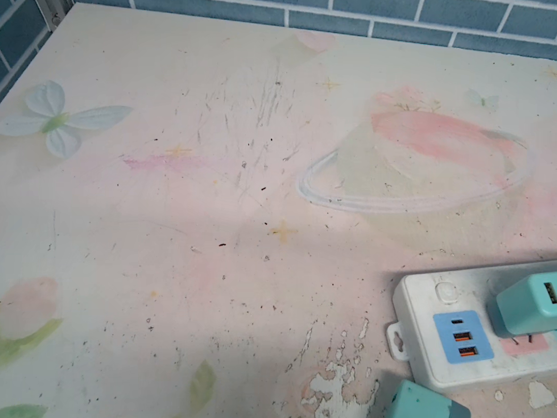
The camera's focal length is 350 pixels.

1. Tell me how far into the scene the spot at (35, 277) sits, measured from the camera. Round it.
29 cm
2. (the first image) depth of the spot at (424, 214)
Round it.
33 cm
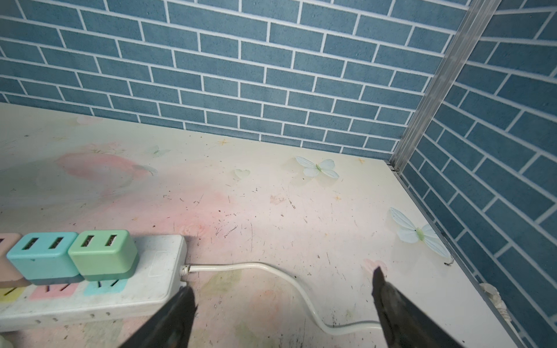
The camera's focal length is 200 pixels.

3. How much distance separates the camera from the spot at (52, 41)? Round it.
45 cm
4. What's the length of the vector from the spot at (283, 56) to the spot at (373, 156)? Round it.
38 cm
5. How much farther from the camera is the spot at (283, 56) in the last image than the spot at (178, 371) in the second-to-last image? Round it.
23 cm
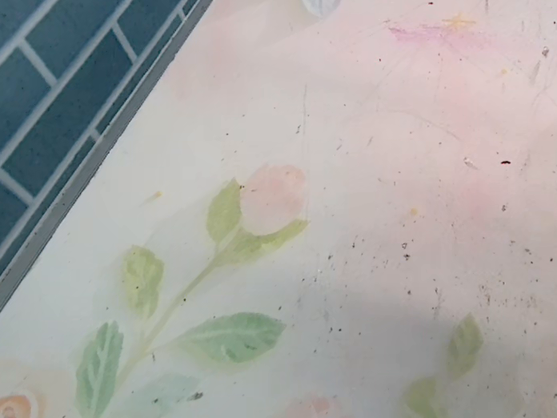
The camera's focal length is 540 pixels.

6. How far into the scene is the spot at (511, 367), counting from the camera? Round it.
25 cm
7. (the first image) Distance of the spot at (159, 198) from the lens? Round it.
34 cm
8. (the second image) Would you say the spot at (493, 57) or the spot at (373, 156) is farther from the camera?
the spot at (373, 156)
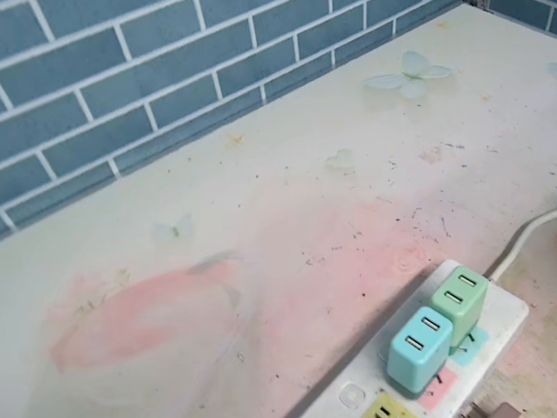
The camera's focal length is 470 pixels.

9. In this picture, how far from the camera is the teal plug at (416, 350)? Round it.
28 cm
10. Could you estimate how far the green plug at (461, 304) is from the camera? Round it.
29 cm
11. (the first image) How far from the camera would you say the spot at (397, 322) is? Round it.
25 cm
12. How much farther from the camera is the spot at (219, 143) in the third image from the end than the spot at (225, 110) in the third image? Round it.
12 cm
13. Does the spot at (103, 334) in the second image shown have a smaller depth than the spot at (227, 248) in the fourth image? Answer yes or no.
yes
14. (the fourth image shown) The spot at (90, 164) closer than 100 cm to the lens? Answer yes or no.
yes
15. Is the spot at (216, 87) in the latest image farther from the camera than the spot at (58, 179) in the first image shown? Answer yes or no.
yes
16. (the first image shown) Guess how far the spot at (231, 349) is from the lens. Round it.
25 cm
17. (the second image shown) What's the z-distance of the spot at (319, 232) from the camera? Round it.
34 cm
